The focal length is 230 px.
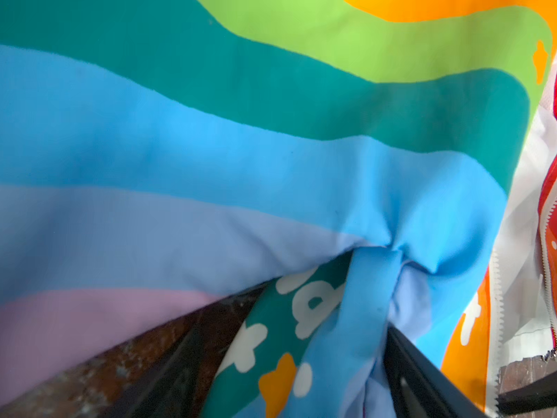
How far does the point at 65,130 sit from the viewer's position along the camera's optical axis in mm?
73

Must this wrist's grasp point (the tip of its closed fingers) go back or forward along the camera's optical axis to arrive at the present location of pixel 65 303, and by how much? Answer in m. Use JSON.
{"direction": "back", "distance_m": 0.018}

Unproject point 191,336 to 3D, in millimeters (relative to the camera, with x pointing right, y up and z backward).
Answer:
(-32, -45, -90)

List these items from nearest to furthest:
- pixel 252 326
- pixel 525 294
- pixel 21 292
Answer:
pixel 21 292 < pixel 252 326 < pixel 525 294

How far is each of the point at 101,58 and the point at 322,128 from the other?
7.6 centimetres

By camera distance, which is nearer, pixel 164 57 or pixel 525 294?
pixel 164 57

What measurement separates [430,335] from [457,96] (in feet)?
0.282

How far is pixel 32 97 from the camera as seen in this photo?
2.68 inches

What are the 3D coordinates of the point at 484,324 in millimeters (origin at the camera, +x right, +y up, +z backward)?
(137, -72, -148)

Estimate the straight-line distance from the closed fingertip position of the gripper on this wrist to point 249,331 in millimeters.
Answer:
17

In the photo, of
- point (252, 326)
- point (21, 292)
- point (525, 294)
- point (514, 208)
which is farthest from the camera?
point (525, 294)

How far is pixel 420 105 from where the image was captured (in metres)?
0.089

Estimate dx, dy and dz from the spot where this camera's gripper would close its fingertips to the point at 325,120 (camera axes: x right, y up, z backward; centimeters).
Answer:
(1.5, 8.5, -0.2)

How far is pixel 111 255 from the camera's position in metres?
0.080

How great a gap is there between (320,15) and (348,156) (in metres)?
0.064

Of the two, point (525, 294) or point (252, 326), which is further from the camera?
point (525, 294)

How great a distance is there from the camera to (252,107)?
9.5cm

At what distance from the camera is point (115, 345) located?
0.292 feet

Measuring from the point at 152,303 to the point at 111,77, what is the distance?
2.79 inches

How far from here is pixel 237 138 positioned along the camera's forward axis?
9.3 centimetres

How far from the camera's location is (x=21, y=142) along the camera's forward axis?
0.222 ft

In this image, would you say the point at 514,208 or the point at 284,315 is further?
the point at 514,208

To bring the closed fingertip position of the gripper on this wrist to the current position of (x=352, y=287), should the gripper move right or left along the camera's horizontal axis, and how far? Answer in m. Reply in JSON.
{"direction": "right", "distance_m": 0.021}

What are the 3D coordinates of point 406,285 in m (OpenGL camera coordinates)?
(0.047, -0.026, -0.082)

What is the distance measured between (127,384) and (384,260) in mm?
104

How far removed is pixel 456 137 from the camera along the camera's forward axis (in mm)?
79

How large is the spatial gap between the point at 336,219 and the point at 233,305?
0.194 feet
